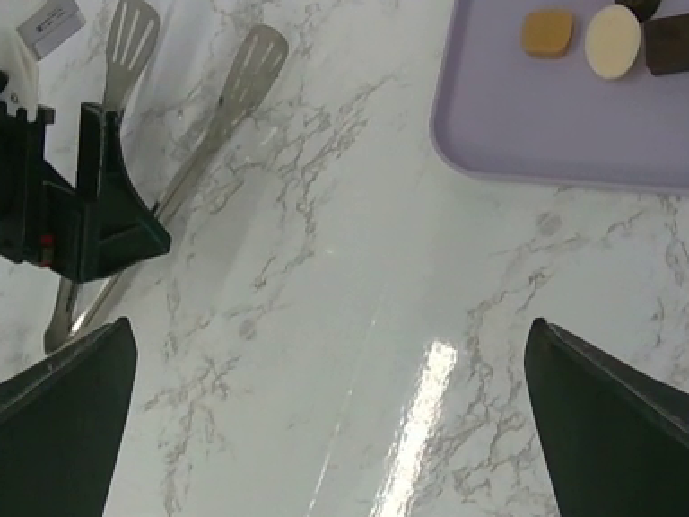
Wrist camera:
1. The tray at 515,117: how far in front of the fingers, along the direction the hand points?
23.0 cm
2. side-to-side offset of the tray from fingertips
10.5 cm to the right
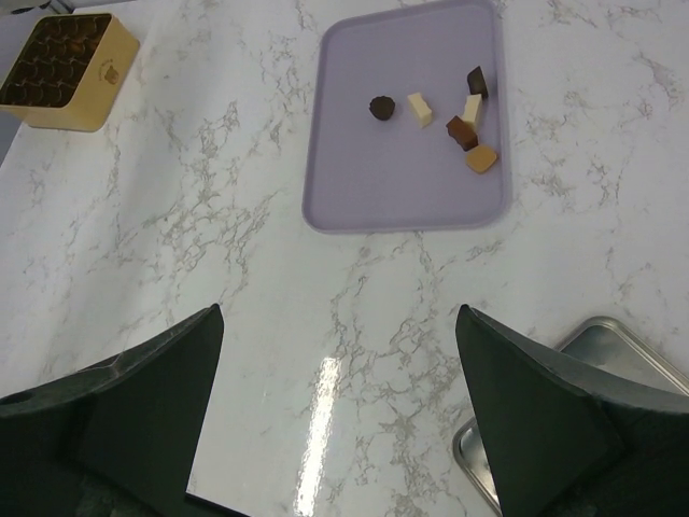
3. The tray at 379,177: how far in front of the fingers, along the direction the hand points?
30.1 cm
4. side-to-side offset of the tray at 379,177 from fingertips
4.6 cm to the right
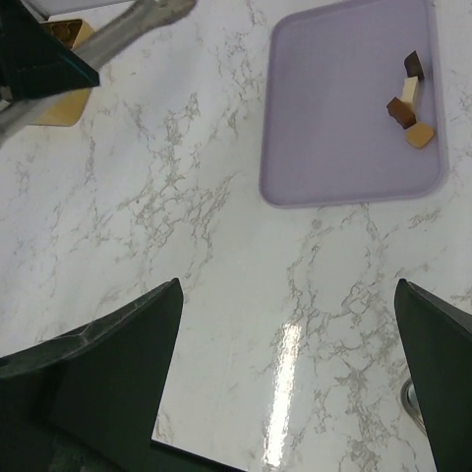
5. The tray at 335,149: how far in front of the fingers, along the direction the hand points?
31.5 cm
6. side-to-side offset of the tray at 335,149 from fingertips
6.0 cm to the right
